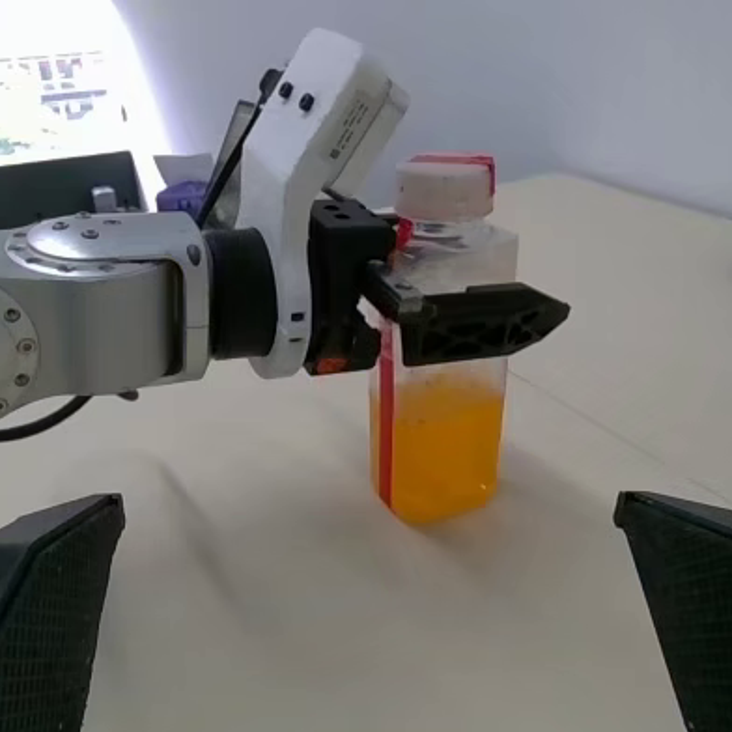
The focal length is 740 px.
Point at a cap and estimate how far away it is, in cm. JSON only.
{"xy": [441, 185], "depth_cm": 28.0}
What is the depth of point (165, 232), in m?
0.257
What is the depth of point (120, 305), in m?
0.239
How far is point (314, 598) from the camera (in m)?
0.315
